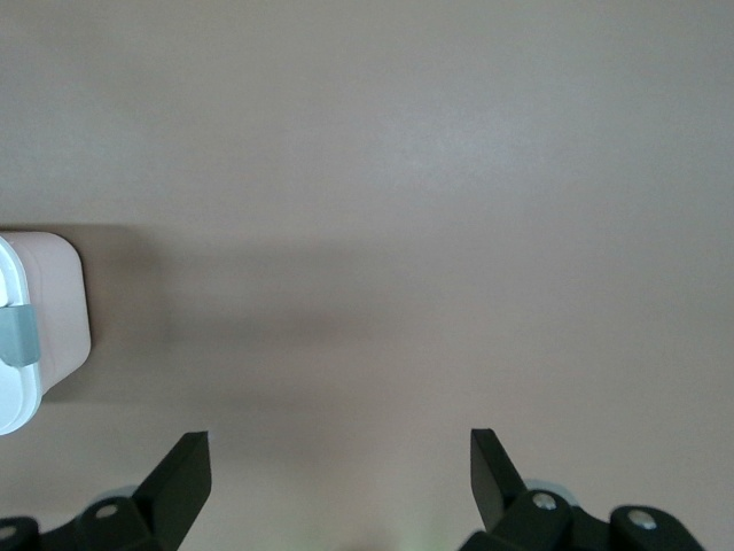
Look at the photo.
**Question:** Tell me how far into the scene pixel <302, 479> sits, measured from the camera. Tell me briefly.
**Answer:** Estimated at 65.6 centimeters.

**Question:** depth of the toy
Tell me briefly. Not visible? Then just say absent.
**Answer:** absent

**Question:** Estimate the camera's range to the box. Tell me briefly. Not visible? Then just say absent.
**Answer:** Its depth is about 50.6 centimeters.

